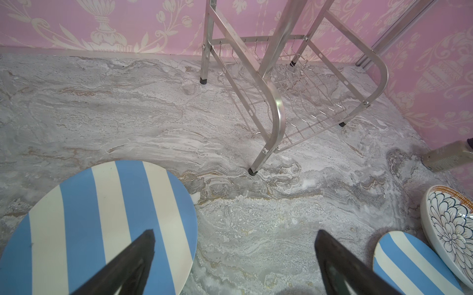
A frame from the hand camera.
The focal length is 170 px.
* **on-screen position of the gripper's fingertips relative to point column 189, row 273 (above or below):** above
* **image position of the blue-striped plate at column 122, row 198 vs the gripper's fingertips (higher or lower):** higher
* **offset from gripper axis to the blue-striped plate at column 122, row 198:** left 15.7 cm, down 8.2 cm
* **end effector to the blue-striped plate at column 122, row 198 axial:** 11.9 cm
